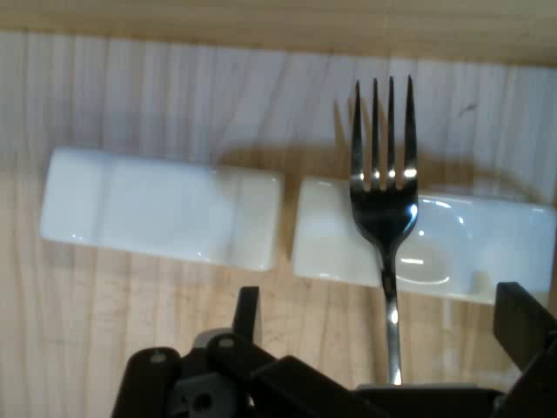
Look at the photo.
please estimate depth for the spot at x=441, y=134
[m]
Maybe 0.229 m.

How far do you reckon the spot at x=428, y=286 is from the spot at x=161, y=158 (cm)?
The distance is about 13.3 cm.

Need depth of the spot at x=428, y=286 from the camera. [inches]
The camera is 8.5 in from the spot at x=428, y=286.

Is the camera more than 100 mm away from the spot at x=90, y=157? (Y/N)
Y

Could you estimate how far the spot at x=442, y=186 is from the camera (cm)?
The depth is 23.0 cm.

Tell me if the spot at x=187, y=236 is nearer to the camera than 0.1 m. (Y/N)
N

